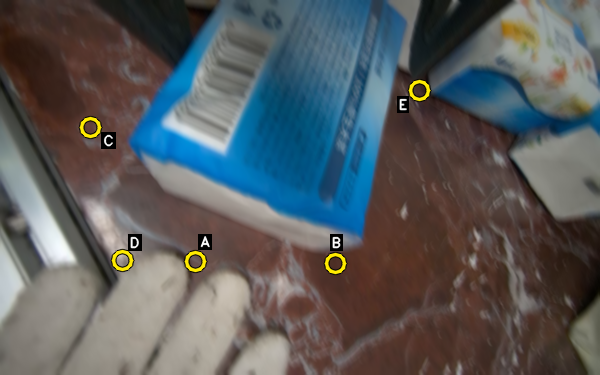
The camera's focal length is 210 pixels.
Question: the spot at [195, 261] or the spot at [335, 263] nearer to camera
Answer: The spot at [195, 261]

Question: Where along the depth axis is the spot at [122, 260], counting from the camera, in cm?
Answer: Approx. 10.8 centimetres

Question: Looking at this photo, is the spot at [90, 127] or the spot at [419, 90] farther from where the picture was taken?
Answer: The spot at [419, 90]

